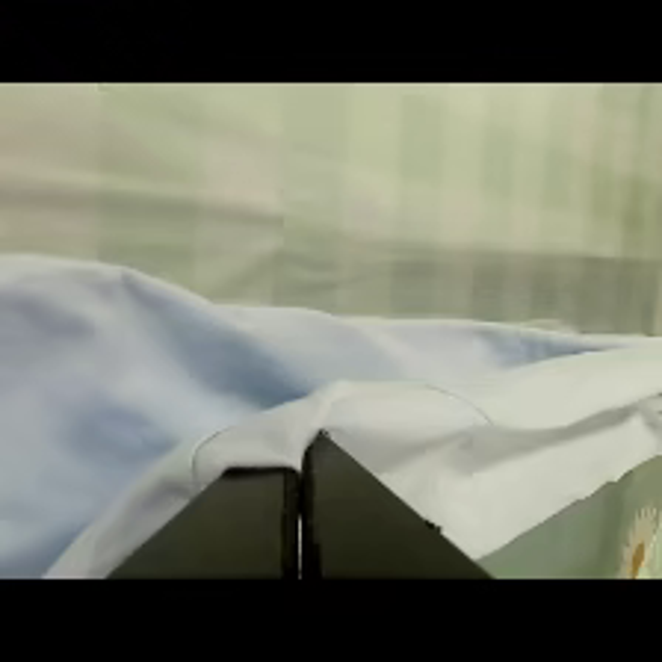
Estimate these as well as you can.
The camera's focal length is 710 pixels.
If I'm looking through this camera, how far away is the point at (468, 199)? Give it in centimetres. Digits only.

38.8

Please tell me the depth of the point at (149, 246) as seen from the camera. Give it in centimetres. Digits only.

23.9

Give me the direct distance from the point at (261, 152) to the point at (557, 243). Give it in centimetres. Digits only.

27.7

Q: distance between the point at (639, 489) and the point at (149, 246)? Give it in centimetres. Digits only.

61.7

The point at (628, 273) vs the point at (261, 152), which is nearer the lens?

point at (261, 152)

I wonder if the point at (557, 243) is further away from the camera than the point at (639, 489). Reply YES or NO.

NO

